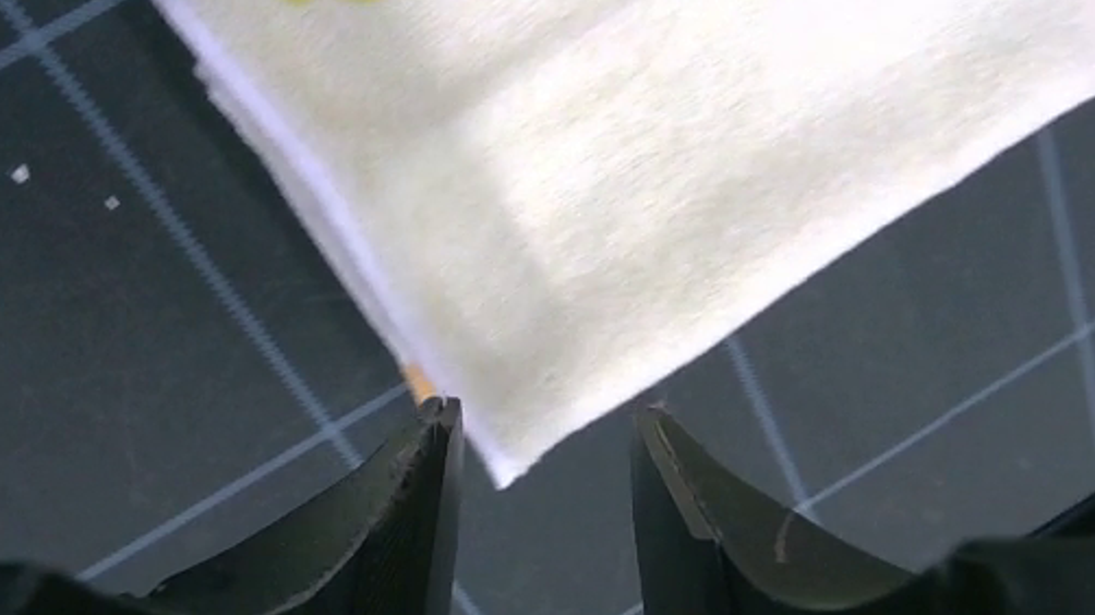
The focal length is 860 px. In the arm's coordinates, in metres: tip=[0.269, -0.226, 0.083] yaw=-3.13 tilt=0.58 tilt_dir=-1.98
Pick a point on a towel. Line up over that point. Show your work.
Towel: pixel (585, 62)
Where the gripper would land: (493, 327)
Error right in the picture ≈ 0.022 m
Error up in the picture ≈ 0.057 m
Picture right, in the arm's axes = (cos(yaw), sin(yaw)) = (cos(-3.13), sin(-3.13)) = (-1.000, -0.012)
Picture up, in the arm's axes = (-sin(yaw), cos(yaw)) = (0.012, -1.000)
Move = error right × picture right + error up × picture up = 0.022 × (-1.000, -0.012) + 0.057 × (0.012, -1.000) = (-0.021, -0.057) m
Target = tip + move = (0.269, -0.226) + (-0.021, -0.057) = (0.248, -0.283) m
Distance to move = √((-0.021)² + (-0.057)²) = 0.061 m
Lined up already (within 0.02 m)? 0.061 ≥ 0.02, so no
